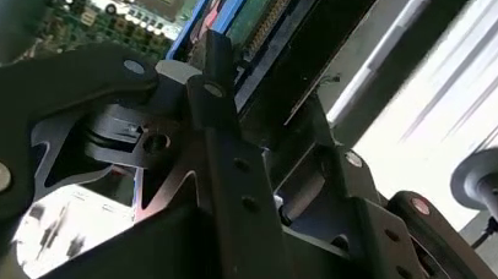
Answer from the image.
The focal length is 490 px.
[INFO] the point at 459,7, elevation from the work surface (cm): 17.0
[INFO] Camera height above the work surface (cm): 44.9
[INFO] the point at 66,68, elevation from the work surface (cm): 36.0
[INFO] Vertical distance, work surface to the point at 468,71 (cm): 0.0
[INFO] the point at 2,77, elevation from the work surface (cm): 37.1
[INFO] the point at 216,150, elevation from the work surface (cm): 37.3
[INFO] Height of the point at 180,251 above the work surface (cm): 39.4
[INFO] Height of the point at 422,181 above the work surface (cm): 0.0
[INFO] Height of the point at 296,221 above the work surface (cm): 35.3
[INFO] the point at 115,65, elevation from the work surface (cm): 35.2
